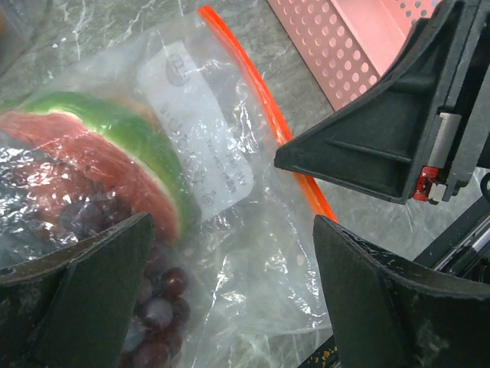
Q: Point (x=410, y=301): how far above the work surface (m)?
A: 0.208 m
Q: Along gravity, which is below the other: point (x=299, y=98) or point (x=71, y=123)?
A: point (x=299, y=98)
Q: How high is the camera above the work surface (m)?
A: 0.265 m
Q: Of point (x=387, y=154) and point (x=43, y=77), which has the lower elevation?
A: point (x=43, y=77)
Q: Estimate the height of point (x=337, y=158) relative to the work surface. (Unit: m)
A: 0.125 m
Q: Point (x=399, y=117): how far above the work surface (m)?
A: 0.155 m
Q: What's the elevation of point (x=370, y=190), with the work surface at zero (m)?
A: 0.133 m
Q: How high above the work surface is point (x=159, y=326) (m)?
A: 0.057 m
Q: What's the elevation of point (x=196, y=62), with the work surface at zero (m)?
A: 0.067 m
